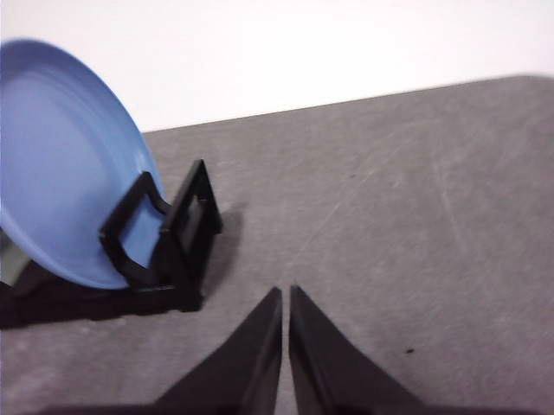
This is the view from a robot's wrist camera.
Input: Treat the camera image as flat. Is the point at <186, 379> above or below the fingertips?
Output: Below
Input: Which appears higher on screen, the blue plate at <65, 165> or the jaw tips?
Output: The blue plate at <65, 165>
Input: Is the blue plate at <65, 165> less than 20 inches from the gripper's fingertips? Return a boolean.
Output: True
